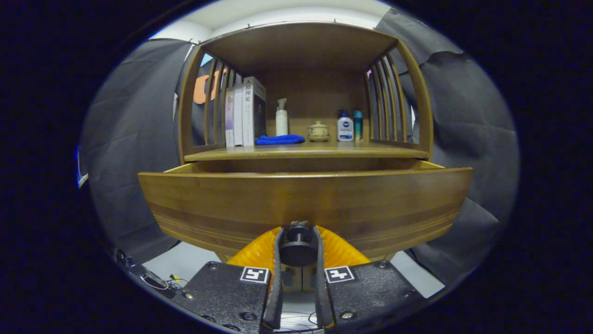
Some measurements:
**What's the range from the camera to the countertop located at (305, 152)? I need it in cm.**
I'd estimate 24.3 cm.

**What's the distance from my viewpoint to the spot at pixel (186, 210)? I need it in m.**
I'd say 0.151 m.

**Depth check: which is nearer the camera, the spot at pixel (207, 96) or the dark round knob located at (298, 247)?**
The dark round knob located at (298, 247) sits closer.

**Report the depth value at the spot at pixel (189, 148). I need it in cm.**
It's 28.1 cm away.

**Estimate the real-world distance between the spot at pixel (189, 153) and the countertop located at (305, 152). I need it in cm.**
I get 28.0 cm.

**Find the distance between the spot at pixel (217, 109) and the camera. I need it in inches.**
15.0 in.

